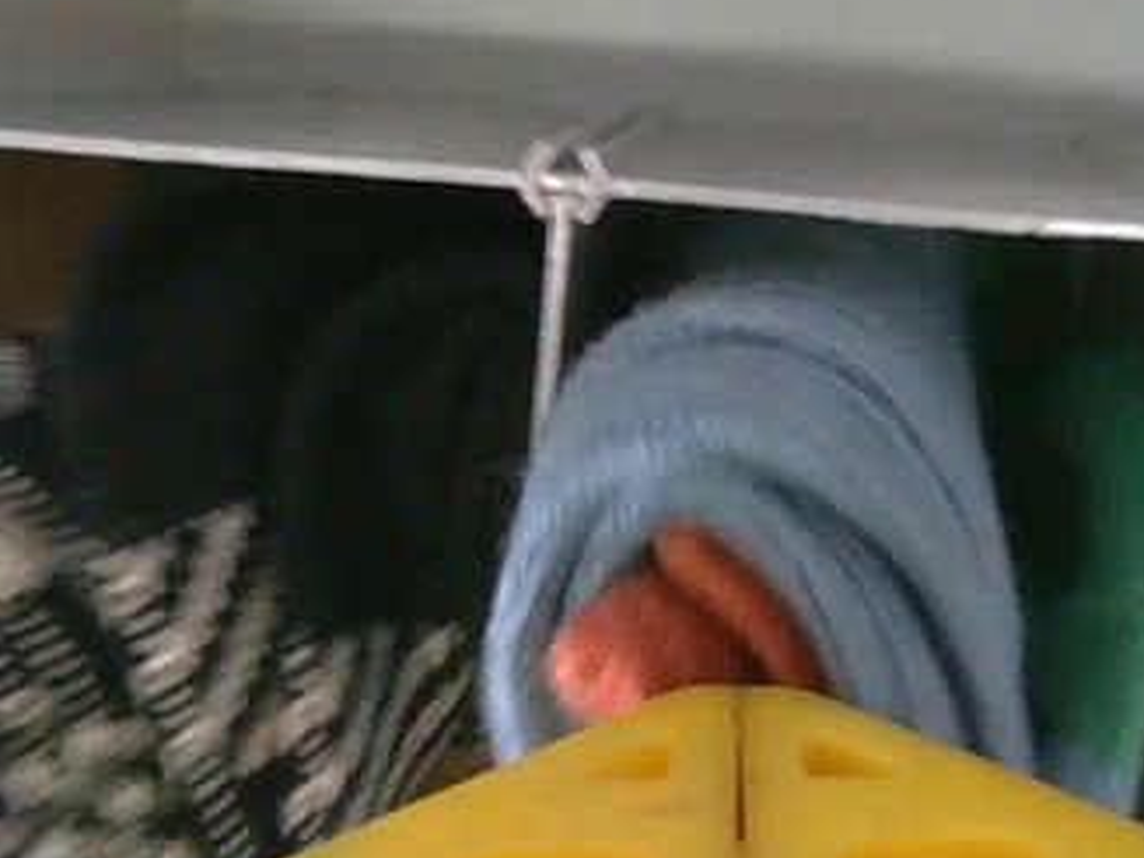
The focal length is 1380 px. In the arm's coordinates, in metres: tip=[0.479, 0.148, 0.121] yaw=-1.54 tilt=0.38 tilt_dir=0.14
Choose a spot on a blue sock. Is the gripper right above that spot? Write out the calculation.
Blue sock: pixel (813, 439)
Where the gripper would land: (760, 444)
Error right in the picture ≈ 0.006 m
Error up in the picture ≈ 0.021 m
Picture right, in the arm's axes = (cos(yaw), sin(yaw)) = (cos(-1.54), sin(-1.54)) = (0.031, -1.000)
Picture up, in the arm's axes = (-sin(yaw), cos(yaw)) = (1.000, 0.031)
Move = error right * picture right + error up * picture up = 0.006 * (0.031, -1.000) + 0.021 * (1.000, 0.031) = (0.021, -0.005) m
Goal = tip + move = (0.479, 0.148) + (0.021, -0.005) = (0.500, 0.143) m
Length of the move = sqrt(0.021^2 + (-0.005)^2) = 0.022 m
Lined up (within 0.02 m)? 0.022 >= 0.02, so no
